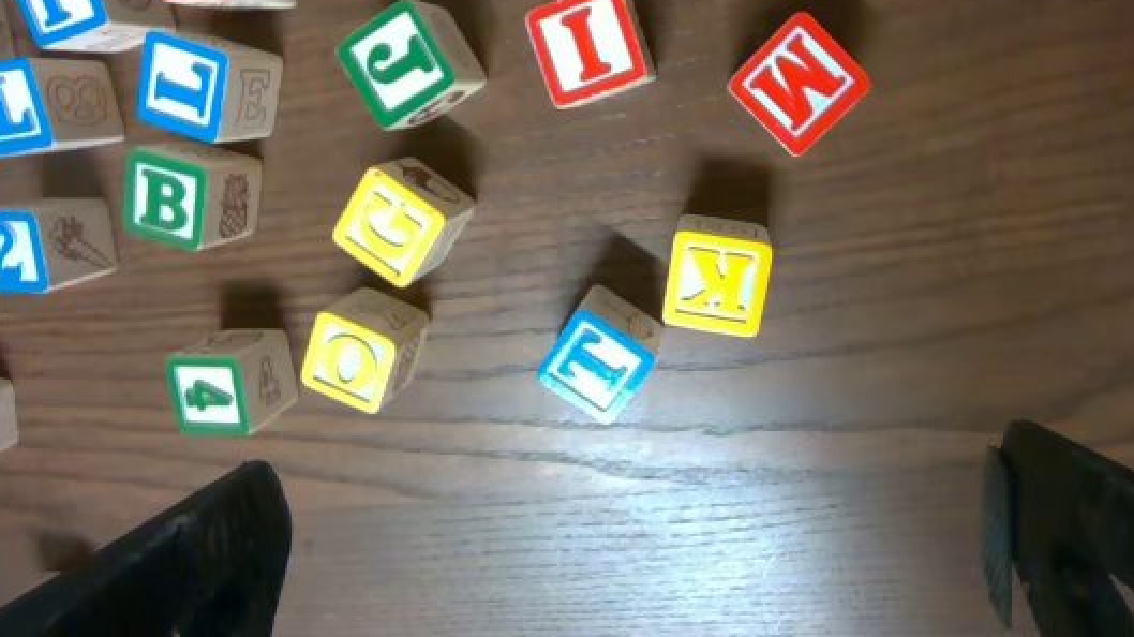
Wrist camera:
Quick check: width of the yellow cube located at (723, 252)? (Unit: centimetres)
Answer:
3 cm
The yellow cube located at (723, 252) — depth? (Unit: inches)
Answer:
8 in
